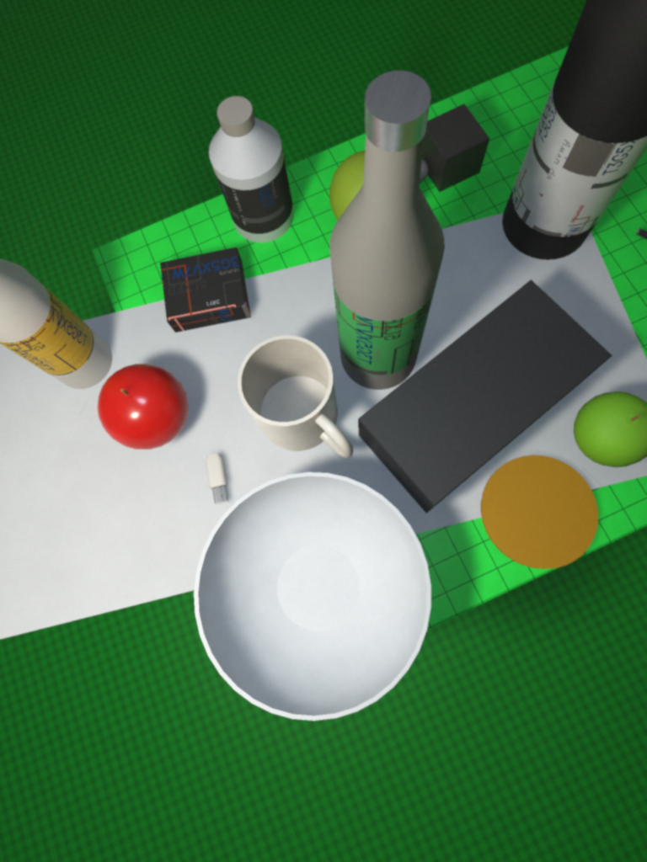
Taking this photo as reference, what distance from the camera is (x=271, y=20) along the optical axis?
154.3 centimetres

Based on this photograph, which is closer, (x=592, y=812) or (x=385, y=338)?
(x=385, y=338)

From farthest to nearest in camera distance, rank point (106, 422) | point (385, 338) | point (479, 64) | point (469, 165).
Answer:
point (479, 64) → point (469, 165) → point (106, 422) → point (385, 338)

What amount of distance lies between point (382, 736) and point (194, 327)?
2.965 feet

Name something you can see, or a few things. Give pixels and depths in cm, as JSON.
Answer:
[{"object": "mug", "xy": [292, 394], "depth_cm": 52.9}, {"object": "bowl", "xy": [312, 596], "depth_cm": 47.9}]

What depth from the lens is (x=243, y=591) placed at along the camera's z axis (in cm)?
47.1

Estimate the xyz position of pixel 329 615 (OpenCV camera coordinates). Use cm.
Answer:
(0.6, 16.2, 47.4)

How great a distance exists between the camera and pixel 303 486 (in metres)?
0.46

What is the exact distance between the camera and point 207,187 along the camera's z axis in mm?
1414

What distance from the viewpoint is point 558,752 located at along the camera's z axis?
3.382 ft

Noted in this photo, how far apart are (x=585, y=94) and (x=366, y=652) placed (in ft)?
1.48

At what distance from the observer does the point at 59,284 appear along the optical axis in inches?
53.93

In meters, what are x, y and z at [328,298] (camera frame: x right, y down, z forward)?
(0.005, -0.137, 0.557)

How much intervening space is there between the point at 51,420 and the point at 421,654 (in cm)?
85.8

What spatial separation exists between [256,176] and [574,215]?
28.6 centimetres

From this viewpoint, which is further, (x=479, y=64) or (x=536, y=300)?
(x=479, y=64)

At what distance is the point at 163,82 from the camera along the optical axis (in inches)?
59.56

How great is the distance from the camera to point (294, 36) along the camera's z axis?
1523 mm
